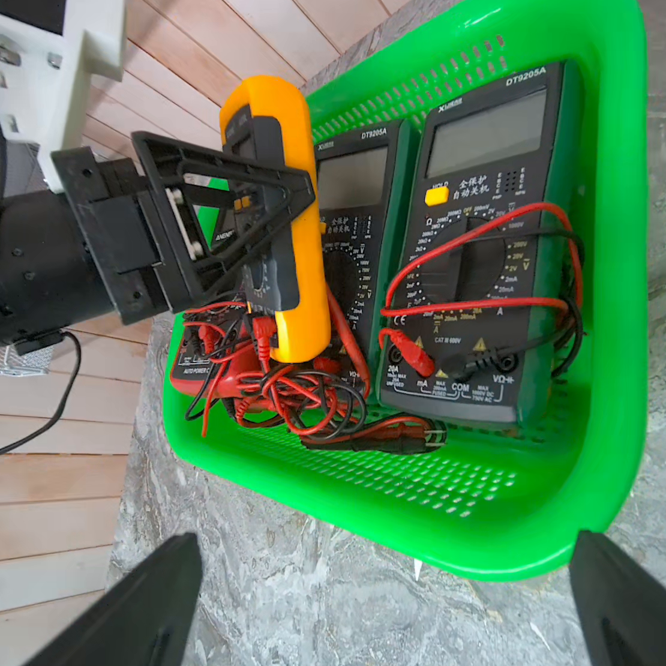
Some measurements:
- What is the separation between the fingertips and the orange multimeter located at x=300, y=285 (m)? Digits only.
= 0.147
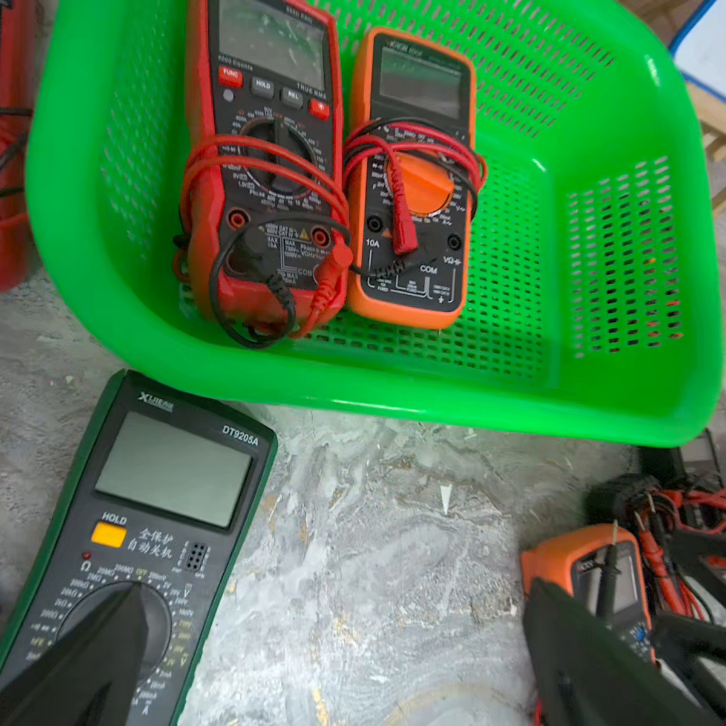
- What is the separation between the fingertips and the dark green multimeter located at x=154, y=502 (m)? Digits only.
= 0.121
